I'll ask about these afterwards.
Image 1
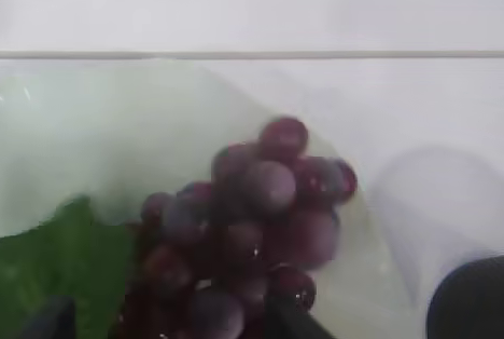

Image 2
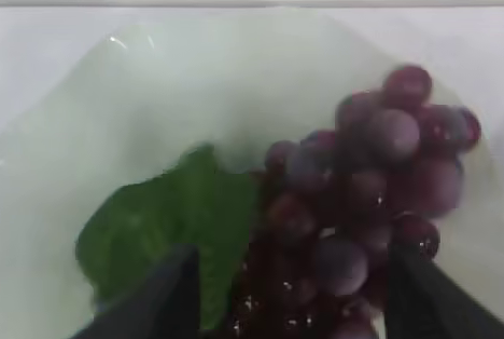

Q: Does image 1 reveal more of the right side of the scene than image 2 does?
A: yes
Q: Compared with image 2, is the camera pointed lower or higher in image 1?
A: higher
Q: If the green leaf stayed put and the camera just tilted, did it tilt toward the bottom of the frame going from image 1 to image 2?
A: yes
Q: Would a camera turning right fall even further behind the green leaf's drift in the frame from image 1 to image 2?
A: no
